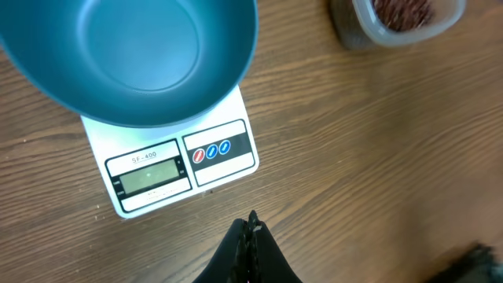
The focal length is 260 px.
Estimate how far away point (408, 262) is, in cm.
37.8
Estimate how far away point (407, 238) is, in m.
0.379
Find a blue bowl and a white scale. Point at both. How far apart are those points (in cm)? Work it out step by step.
Blue bowl: pixel (138, 61), depth ~ 23.1 cm
White scale: pixel (163, 163), depth ~ 25.2 cm
Gap in the image plane ~ 9.6 cm
Depth gap = 25.2 - 23.1 = 2.1 cm
Straight-line distance = sqrt(gap in the image plane**2 + depth gap**2) = sqrt(9.6**2 + 2.1**2) = 9.8 cm
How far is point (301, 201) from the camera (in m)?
0.322
